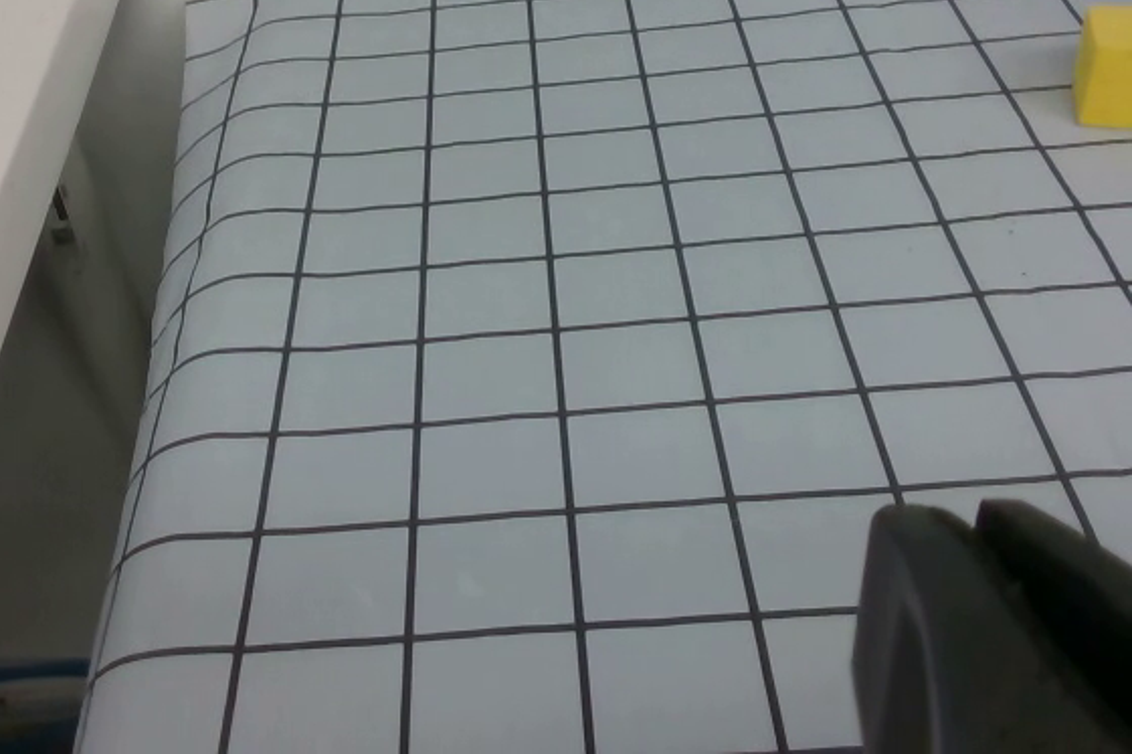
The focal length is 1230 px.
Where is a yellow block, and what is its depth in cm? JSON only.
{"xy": [1098, 55], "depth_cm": 54.4}
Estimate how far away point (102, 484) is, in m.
0.873
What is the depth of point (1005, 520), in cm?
10.9
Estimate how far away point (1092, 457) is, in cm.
41.8
